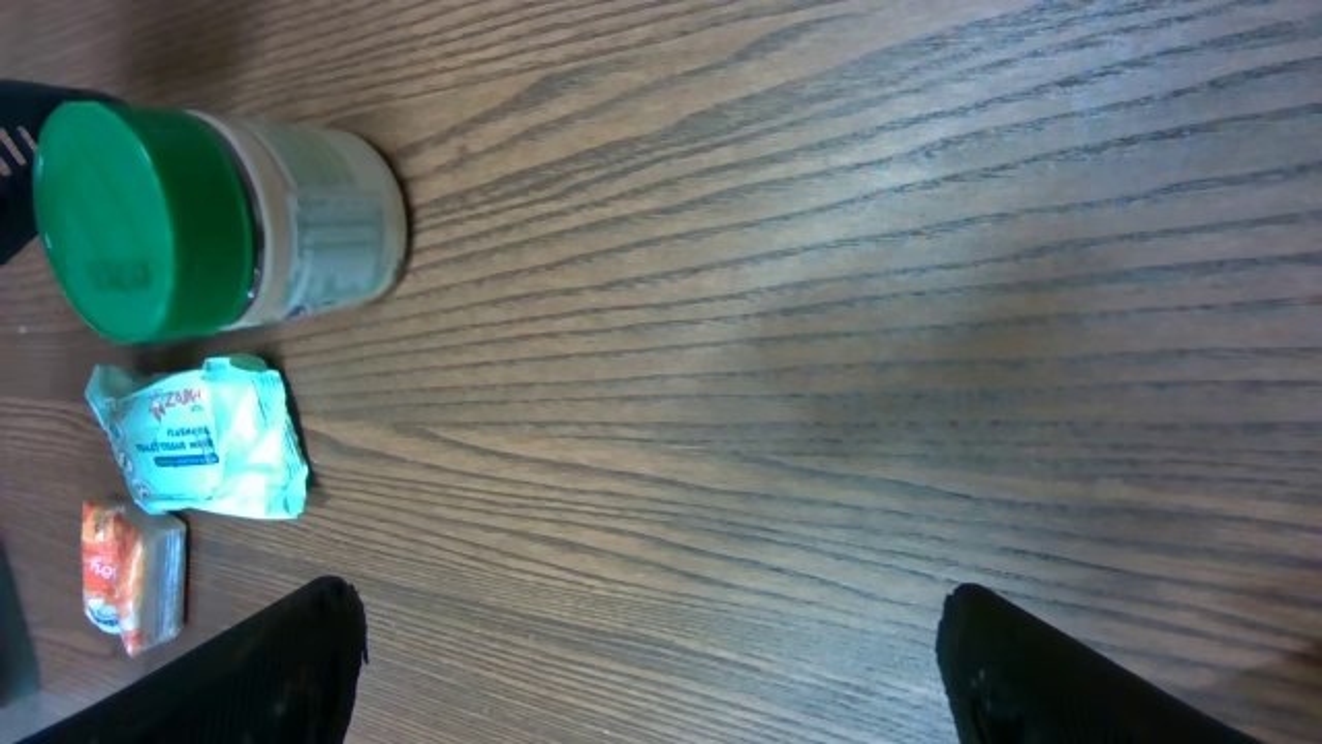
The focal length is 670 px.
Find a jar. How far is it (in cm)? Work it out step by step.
Location: (222, 226)
Edges: (206, 334), (229, 121)
Span in pixels = √((229 - 206)² + (334 - 121)²) = 214 px
Physical span ≈ 6.2 cm
Depth = focal length · physical span / span in pixels = 670 · 6.2 / 214 = 19.4 cm
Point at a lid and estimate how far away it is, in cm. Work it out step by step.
Location: (145, 218)
Edges: (144, 110), (144, 339)
Span in pixels = 339 - 110 = 229 px
Physical span ≈ 6.2 cm
Depth = focal length · physical span / span in pixels = 670 · 6.2 / 229 = 18.1 cm
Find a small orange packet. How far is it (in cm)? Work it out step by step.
Location: (131, 538)
Edges: (83, 579), (182, 579)
Span in pixels = 182 - 83 = 99 px
Physical span ≈ 5.0 cm
Depth = focal length · physical span / span in pixels = 670 · 5.0 / 99 = 33.8 cm
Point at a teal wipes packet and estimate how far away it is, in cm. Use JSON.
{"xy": [199, 426], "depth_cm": 28.4}
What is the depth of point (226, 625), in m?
0.357
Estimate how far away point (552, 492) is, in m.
0.240
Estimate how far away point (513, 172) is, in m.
0.220
